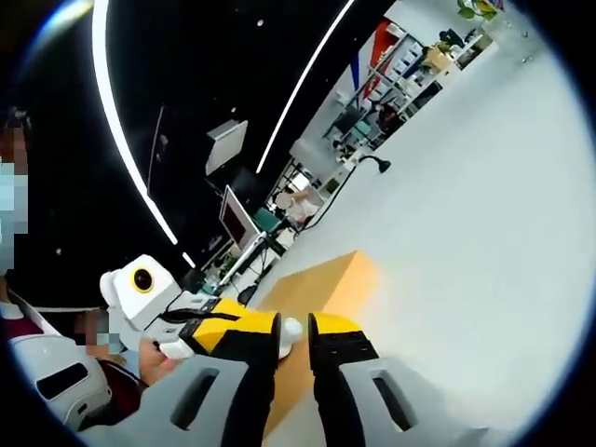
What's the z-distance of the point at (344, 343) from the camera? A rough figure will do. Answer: 74 millimeters.
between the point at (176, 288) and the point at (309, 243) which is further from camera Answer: The point at (309, 243).
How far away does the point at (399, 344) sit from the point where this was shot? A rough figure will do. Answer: 87 millimeters.
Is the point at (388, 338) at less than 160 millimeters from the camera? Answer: Yes.
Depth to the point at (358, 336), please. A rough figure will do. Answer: 78 millimeters.
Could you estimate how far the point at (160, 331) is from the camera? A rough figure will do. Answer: 139 millimeters.
